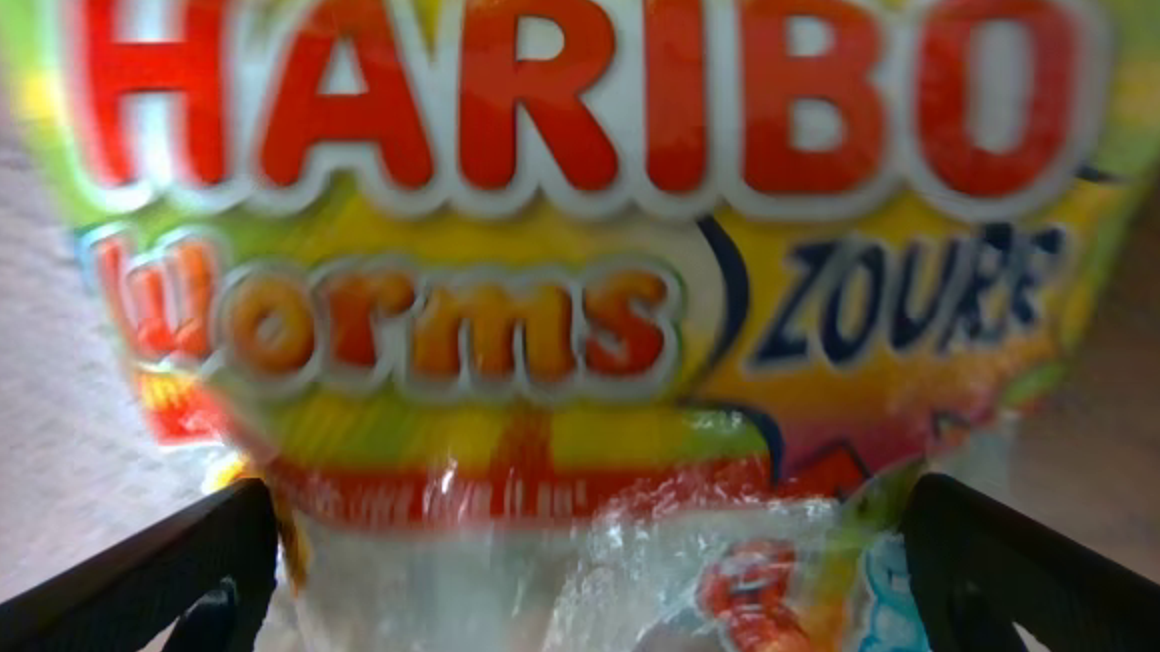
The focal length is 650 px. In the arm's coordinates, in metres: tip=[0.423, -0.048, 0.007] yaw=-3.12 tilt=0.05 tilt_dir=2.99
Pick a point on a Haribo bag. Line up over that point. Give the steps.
Haribo bag: pixel (597, 227)
Going straight down, the gripper lands at: (578, 528)
Gap right in the picture ≈ 0.001 m
Gap up in the picture ≈ 0.049 m
Picture right, in the arm's axes = (cos(yaw), sin(yaw)) = (cos(-3.12), sin(-3.12)) = (-1.000, -0.022)
Picture up, in the arm's axes = (-sin(yaw), cos(yaw)) = (0.022, -1.000)
Move = gap right × picture right + gap up × picture up = 0.001 × (-1.000, -0.022) + 0.049 × (0.022, -1.000) = (0.000, -0.049) m
New position = tip + move = (0.423, -0.048) + (0.000, -0.049) = (0.423, -0.097) m
Distance to move = √(0.000² + (-0.049)²) = 0.049 m
Lined up before moving (within 0.02 m)? 0.049 ≥ 0.02, so no
